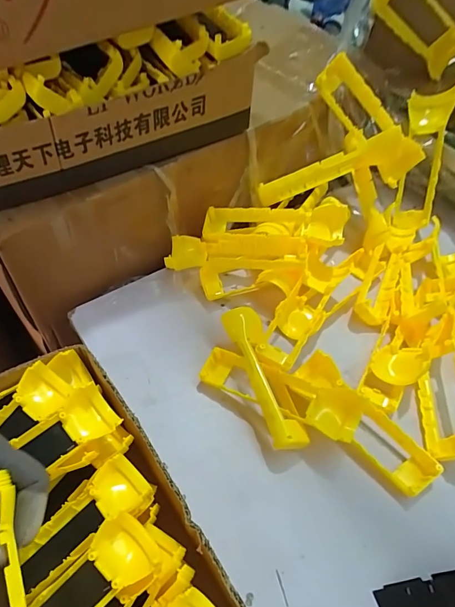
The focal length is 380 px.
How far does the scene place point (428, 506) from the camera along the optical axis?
1.166ft

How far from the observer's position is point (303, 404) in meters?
0.40

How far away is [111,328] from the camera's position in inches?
18.01

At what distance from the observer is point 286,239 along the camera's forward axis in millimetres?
497

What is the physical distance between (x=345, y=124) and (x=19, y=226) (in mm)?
428

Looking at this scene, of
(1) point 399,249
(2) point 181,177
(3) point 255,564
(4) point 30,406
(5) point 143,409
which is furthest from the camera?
(1) point 399,249

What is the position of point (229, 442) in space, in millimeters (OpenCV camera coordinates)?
(1, 146, 373)

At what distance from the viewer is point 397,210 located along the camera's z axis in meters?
0.63

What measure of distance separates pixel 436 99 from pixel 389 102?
6.0 centimetres

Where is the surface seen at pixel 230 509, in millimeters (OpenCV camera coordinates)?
(3, 198, 330)

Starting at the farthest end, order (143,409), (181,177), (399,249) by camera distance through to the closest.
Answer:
(399,249), (181,177), (143,409)

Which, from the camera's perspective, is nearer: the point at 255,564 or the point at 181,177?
the point at 255,564

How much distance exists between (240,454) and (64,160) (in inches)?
13.54

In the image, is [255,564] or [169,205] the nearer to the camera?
[255,564]

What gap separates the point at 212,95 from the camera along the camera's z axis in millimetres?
466

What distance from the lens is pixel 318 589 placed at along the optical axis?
0.29 m

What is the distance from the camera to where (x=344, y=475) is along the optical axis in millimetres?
364

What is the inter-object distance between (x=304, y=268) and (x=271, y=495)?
0.26m

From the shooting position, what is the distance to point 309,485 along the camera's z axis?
354 millimetres

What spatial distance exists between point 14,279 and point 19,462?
0.877 ft

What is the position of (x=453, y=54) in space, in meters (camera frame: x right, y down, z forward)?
(0.297, -0.318, 0.698)

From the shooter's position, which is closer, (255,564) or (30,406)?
(255,564)

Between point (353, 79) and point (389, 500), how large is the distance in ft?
1.67
